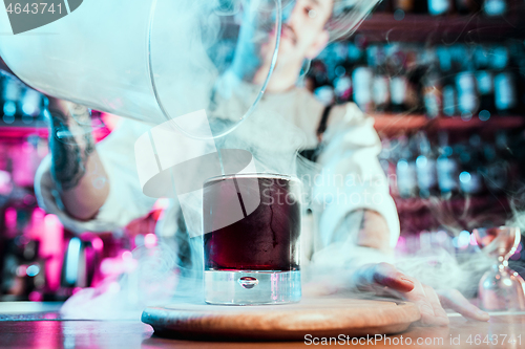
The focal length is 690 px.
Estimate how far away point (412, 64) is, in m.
1.554
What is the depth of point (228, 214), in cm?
65.9
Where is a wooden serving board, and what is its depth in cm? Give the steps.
Position in the image: (282, 321)
Endpoints: (146, 323), (419, 317)
Span in pixels = sqrt((419 - 146)^2 + (323 - 317)^2) = 273 px
Actual span: about 22.8 cm
Distance from the camera = focal length * actual span / span in pixels = 690 * 22.8 / 273 = 57.6 cm
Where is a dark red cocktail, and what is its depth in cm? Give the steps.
Position in the image: (251, 232)
Endpoints: (244, 303), (257, 174)
Span in pixels = sqrt((257 - 244)^2 + (303 - 174)^2) = 130 px
Actual span: about 12.2 cm
Distance from the camera = focal length * actual span / span in pixels = 690 * 12.2 / 130 = 64.8 cm
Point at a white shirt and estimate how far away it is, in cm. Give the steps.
Position in the image: (280, 135)
Endpoints: (35, 182), (384, 176)
Span in pixels = sqrt((384 - 35)^2 + (182 - 176)^2) = 349 px
Actual span: about 59.4 cm
Distance from the camera = focal length * actual span / span in pixels = 690 * 59.4 / 349 = 117.4 cm
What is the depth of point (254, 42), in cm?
76.2
